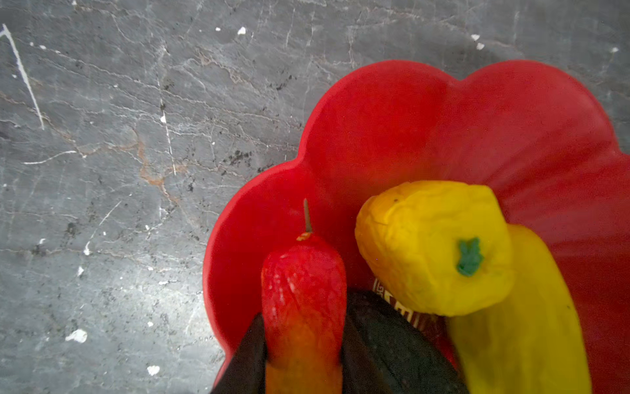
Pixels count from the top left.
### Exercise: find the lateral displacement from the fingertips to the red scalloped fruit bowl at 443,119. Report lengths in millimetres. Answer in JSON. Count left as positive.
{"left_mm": -79}

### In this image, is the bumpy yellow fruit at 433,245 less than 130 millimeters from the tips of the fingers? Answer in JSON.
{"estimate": true}

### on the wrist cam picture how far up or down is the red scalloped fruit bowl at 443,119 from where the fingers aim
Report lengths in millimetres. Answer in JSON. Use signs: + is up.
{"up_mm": 68}

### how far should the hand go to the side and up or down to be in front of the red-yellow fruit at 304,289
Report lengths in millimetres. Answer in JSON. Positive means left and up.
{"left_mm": -1, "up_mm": 29}

